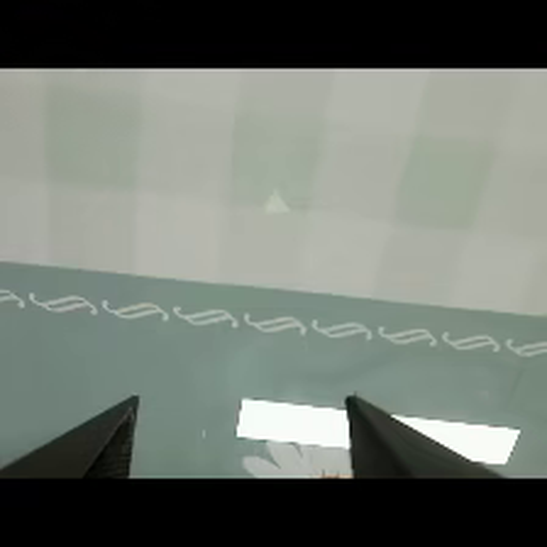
the surface at x=382, y=155 to the surface at x=304, y=382 straight line	5.3 inches
the surface at x=411, y=186 compared to the surface at x=45, y=431, nearer	the surface at x=411, y=186
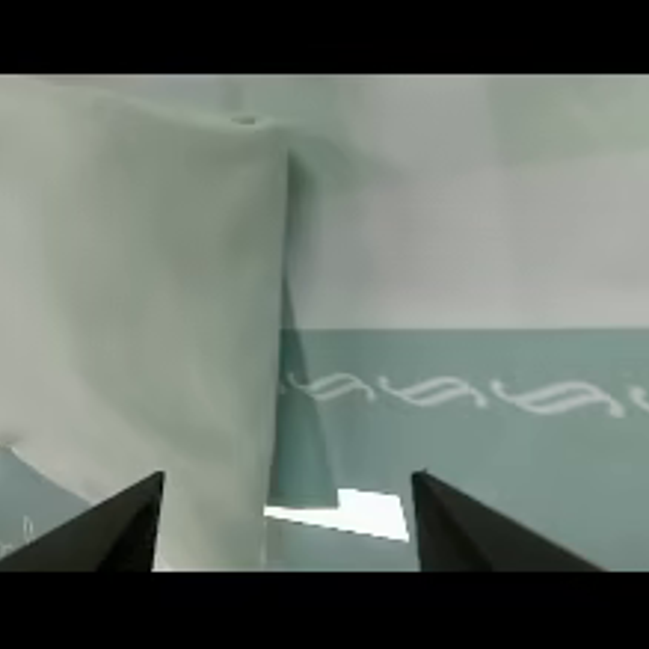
the surface at x=229, y=528 to the surface at x=137, y=531 straight line	4.4 inches
the surface at x=635, y=428 compared to the surface at x=140, y=170, nearer	the surface at x=635, y=428
